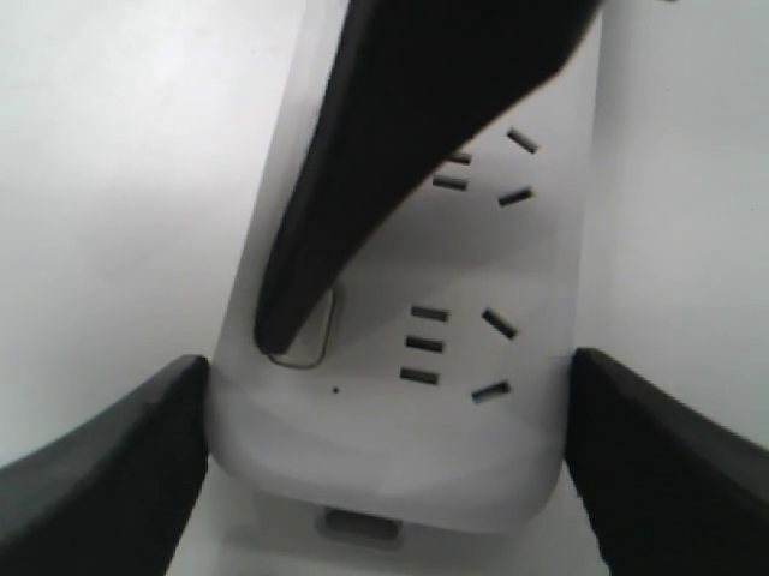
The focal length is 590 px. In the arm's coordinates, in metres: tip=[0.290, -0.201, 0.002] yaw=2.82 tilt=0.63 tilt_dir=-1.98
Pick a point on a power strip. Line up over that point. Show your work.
Power strip: pixel (481, 445)
Going straight down, the gripper lands at: (390, 418)
Offset right in the image ≈ 0.015 m
Offset up in the image ≈ -0.004 m
Image right, in the arm's axes = (cos(yaw), sin(yaw)) = (cos(2.82), sin(2.82)) = (-0.949, 0.316)
Image up, in the arm's axes = (-sin(yaw), cos(yaw)) = (-0.316, -0.949)
Move = offset right × image right + offset up × image up = 0.015 × (-0.949, 0.316) + (-0.004) × (-0.316, -0.949) = (-0.013, 0.009) m
Goal = tip + move = (0.290, -0.201) + (-0.013, 0.009) = (0.277, -0.192) m
Distance to move = √((-0.013)² + 0.009²) = 0.016 m
Already lined up (within 0.02 m)? 0.016 < 0.02, so yes
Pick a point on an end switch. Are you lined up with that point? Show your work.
End switch: pixel (319, 346)
Going straight down, the gripper lands at: (390, 418)
Offset right in the image ≈ -0.015 m
Offset up in the image ≈ 0.013 m
Image right, in the arm's axes = (cos(yaw), sin(yaw)) = (cos(2.82), sin(2.82)) = (-0.949, 0.316)
Image up, in the arm's axes = (-sin(yaw), cos(yaw)) = (-0.316, -0.949)
Move = offset right × image right + offset up × image up = -0.015 × (-0.949, 0.316) + 0.013 × (-0.316, -0.949) = (0.010, -0.017) m
Goal = tip + move = (0.290, -0.201) + (0.010, -0.017) = (0.300, -0.218) m
Distance to move = √(0.010² + (-0.017)²) = 0.01972 m
Lined up (within 0.02 m)? 0.01972 < 0.02, so yes
